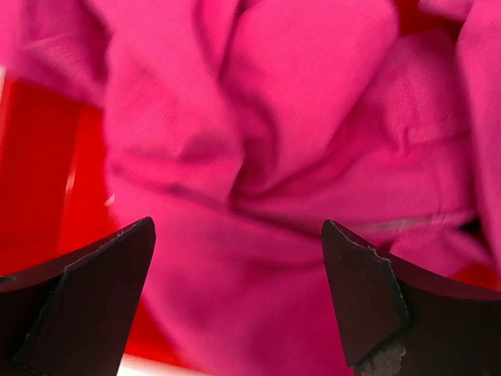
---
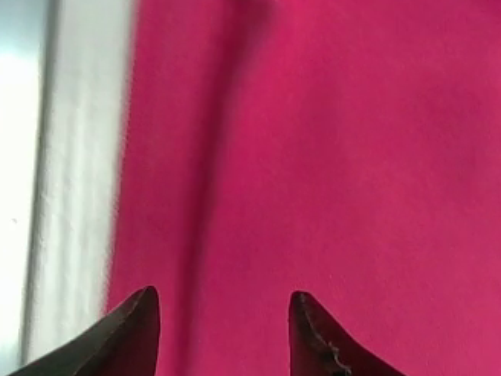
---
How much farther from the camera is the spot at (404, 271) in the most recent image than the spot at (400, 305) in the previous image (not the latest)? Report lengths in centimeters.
13.1 centimeters

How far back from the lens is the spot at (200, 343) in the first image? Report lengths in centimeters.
About 21.7 centimeters

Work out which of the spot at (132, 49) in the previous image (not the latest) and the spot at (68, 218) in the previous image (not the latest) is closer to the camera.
The spot at (132, 49) in the previous image (not the latest)

